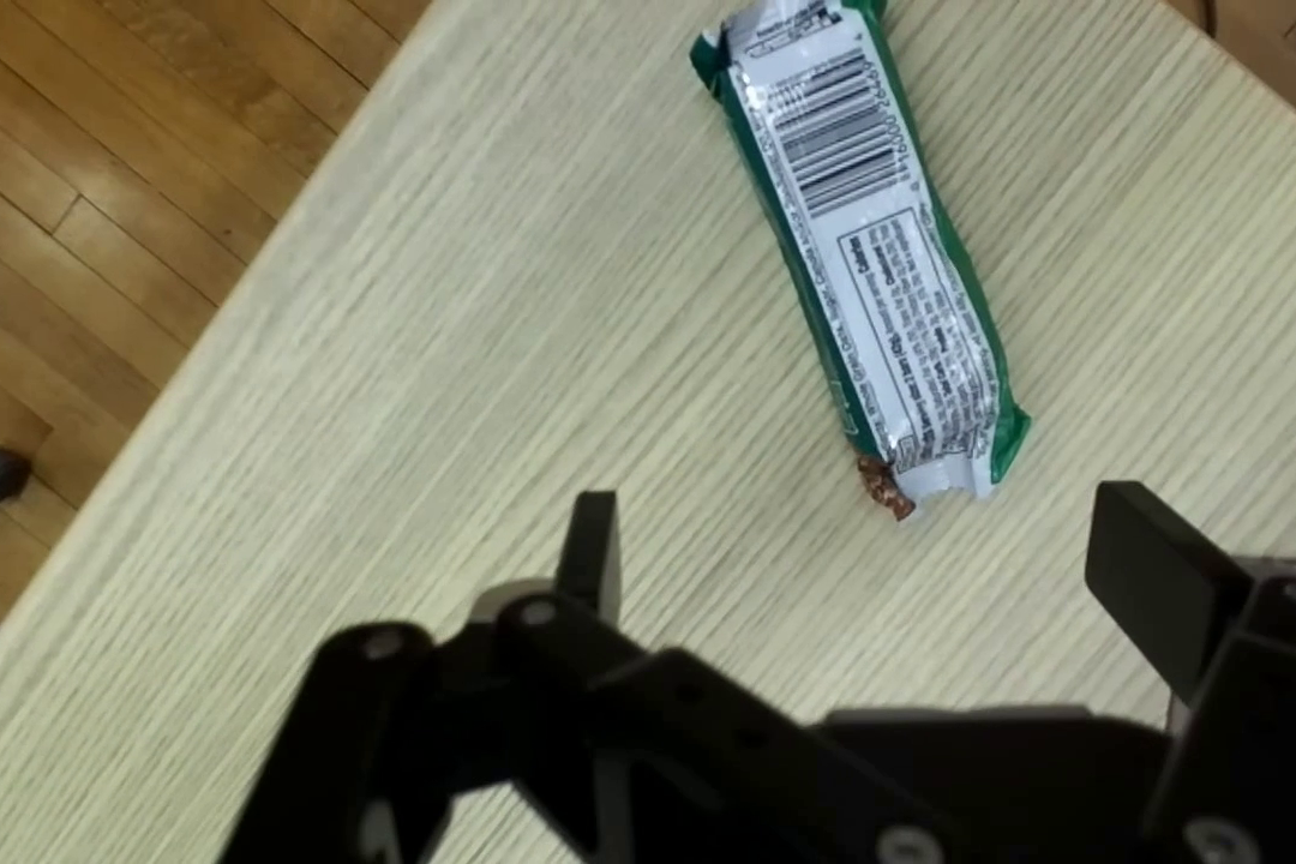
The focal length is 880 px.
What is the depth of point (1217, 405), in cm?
23.0
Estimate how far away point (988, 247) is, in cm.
22.7
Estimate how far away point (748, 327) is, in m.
0.232
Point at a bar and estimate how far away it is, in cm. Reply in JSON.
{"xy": [869, 251], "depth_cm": 20.3}
